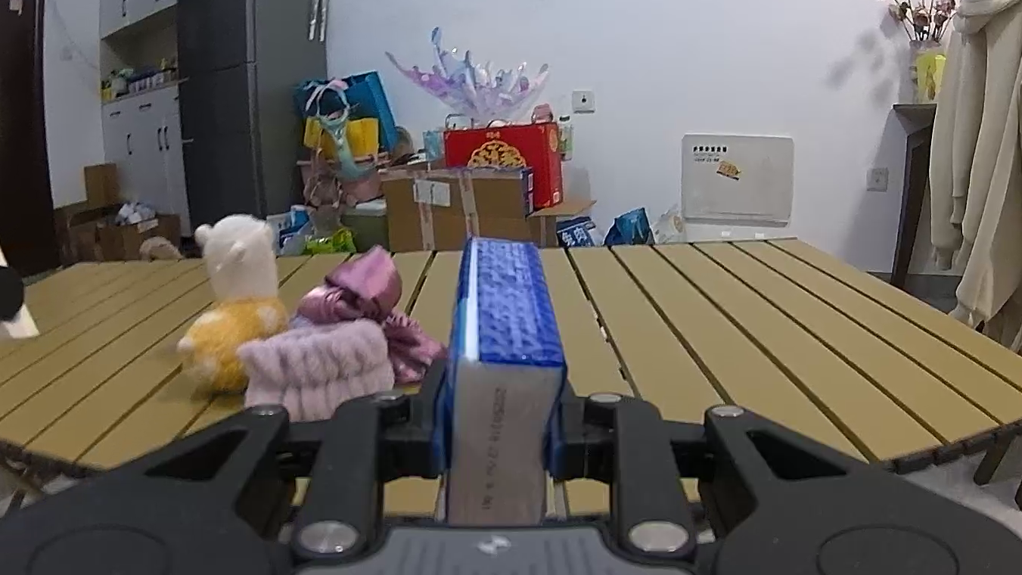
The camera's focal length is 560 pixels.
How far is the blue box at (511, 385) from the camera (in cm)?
10.4
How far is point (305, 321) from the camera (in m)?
0.387
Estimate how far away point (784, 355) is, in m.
0.401
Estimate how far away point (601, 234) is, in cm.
229.4
